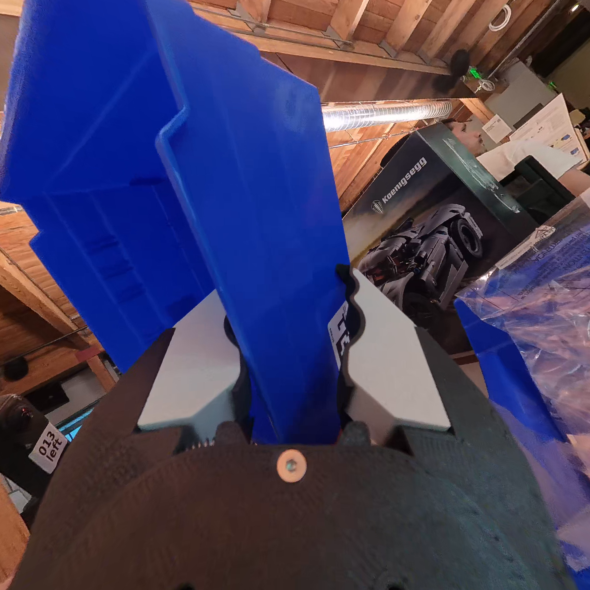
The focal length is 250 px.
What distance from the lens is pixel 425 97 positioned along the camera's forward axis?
14.631 ft

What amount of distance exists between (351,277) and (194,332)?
7.5cm

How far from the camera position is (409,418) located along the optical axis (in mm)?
62

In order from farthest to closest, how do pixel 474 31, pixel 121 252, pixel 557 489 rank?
pixel 474 31
pixel 121 252
pixel 557 489

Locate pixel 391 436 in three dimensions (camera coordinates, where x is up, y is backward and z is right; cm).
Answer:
(-3.6, -6.4, 2.5)

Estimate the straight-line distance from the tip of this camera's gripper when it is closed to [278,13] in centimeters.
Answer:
344.0

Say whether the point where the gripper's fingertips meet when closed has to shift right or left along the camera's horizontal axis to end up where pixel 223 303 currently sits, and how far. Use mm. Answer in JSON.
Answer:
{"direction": "left", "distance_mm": 22}

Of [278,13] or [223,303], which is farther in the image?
[278,13]

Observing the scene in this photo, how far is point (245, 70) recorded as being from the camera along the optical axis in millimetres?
82

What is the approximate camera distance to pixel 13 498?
1.015m

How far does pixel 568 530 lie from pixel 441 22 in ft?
20.233

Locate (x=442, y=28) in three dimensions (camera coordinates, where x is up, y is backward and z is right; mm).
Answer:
(4198, -3898, 2321)

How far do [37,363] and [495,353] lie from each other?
20.572 ft

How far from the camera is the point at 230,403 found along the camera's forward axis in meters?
0.069

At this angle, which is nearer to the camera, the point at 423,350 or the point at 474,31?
the point at 423,350

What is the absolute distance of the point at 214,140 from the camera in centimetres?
7.2

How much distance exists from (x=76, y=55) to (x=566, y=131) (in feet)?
6.871

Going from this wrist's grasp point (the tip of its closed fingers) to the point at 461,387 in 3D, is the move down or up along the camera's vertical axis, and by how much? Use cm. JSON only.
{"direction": "down", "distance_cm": 4.1}

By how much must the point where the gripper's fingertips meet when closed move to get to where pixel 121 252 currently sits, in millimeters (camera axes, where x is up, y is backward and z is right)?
(22, -58, -148)

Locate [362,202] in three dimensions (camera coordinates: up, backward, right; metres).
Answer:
(0.130, -0.347, 0.094)

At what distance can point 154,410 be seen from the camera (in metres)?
0.063

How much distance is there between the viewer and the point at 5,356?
3926 millimetres

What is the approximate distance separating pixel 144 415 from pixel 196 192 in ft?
0.194

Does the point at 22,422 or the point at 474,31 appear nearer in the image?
the point at 22,422

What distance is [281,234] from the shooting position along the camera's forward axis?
3.81 inches

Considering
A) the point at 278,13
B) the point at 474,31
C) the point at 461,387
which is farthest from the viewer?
the point at 474,31

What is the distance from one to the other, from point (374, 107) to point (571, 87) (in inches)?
165.75
